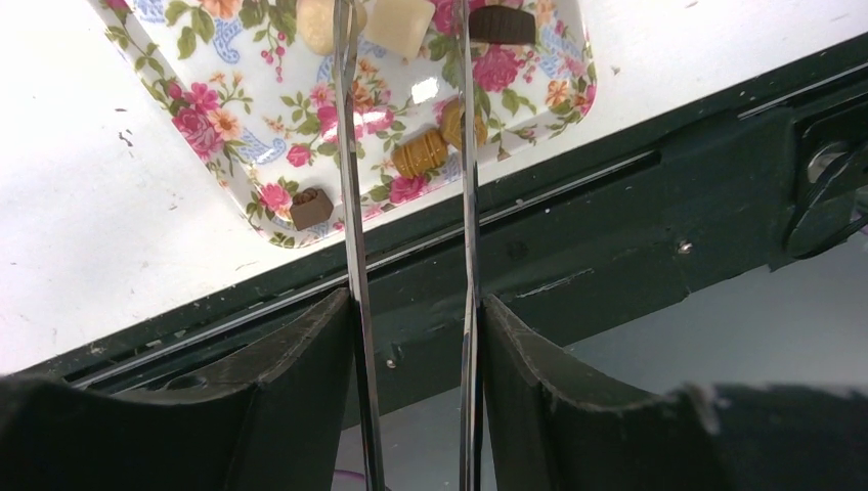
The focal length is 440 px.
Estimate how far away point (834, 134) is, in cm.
29.7
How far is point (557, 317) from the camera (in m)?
0.354
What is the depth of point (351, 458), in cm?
39.8
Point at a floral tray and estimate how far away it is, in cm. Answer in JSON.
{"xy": [236, 79], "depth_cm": 23.1}
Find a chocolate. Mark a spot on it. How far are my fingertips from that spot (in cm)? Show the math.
Where the fingertips would meet: at (416, 301), depth ≈ 14.9 cm
Chocolate: at (502, 25), depth ≈ 22.0 cm
Forward = object depth - fingertip depth = 22.0 - 14.9 = 7.1 cm
Right of the fingertips ≈ 4.0 cm
Down from the fingertips ≈ -13.0 cm
Total distance = sqrt(forward^2 + right^2 + down^2) = sqrt(7.1^2 + 4.0^2 + (-13.0)^2) = 15.3 cm
